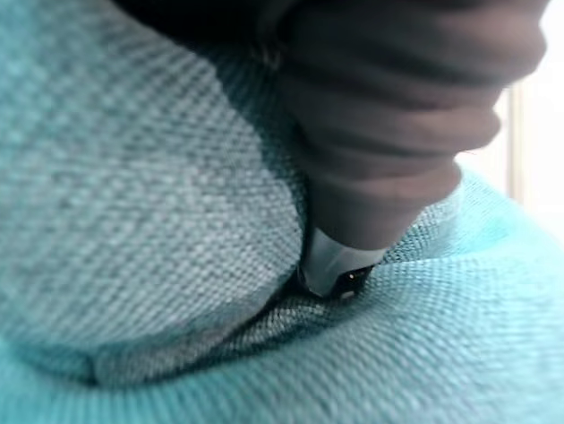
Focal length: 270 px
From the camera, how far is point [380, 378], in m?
Approx. 0.06 m
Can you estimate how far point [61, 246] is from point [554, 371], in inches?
Approx. 4 in
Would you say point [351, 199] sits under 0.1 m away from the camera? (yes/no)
Yes
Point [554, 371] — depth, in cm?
Approx. 6 cm
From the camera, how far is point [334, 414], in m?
Approx. 0.06 m
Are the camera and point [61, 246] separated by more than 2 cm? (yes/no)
Yes
